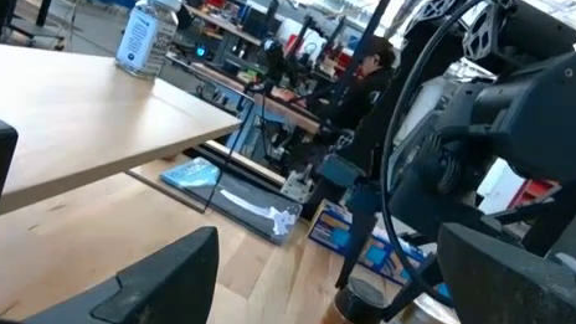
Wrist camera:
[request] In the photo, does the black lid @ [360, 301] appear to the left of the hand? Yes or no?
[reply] no
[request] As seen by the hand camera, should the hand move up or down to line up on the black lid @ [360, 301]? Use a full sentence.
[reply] Aiming the end effector at the black lid @ [360, 301] requires, in the camera image, a move down.
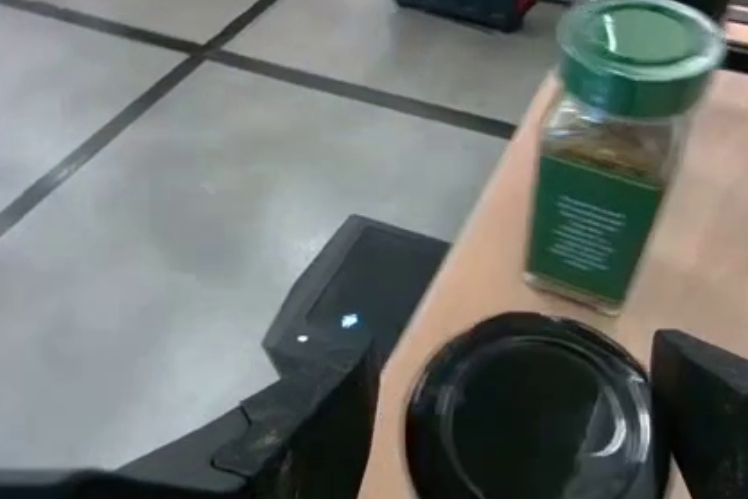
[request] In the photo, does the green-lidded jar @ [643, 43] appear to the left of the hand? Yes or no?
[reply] no
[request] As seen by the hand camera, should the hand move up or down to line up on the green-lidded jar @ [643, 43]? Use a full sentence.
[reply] Aiming the end effector at the green-lidded jar @ [643, 43] requires, in the camera image, a move up.
